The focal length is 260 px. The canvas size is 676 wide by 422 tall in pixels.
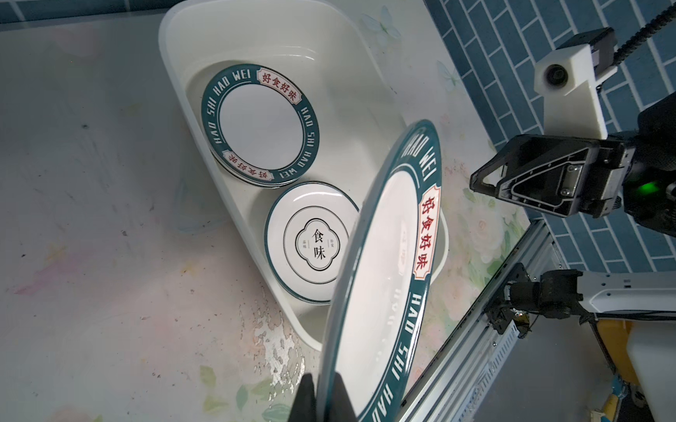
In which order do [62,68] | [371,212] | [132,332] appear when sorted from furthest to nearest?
1. [62,68]
2. [132,332]
3. [371,212]

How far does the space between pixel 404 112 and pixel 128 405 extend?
0.673 m

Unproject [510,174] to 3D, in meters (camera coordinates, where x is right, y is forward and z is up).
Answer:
(0.159, 0.259, 0.030)

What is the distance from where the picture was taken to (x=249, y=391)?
33.0cm

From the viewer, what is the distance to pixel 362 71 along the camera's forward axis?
0.482 meters

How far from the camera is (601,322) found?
825mm

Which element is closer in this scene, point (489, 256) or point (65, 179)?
point (65, 179)

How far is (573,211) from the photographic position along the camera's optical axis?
26.4 cm

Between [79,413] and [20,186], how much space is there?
9.55 inches

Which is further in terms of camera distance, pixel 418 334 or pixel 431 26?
pixel 431 26

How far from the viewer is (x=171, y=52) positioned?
1.023ft

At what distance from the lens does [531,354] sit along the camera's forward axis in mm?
666

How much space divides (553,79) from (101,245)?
0.496 meters

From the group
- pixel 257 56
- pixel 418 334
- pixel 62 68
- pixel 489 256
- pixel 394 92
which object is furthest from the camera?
pixel 489 256

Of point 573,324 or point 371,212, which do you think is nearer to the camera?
point 371,212

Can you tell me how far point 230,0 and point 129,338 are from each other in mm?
417

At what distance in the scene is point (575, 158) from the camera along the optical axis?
0.248 m

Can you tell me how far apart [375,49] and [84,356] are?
2.332ft

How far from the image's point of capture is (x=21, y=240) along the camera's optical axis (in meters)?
0.257

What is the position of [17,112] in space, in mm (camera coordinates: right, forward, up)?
(-369, 284, 107)

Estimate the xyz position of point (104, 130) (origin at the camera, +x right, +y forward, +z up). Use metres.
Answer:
(-0.299, 0.322, 0.096)

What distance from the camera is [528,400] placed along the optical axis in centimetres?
61.7

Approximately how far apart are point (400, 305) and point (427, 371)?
1.279ft
